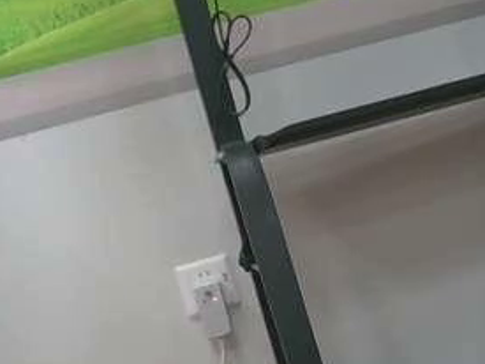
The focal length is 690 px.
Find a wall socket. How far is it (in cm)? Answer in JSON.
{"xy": [193, 276], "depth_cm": 110.1}
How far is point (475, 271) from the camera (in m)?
1.187
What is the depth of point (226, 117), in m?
0.938
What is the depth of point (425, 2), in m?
1.108
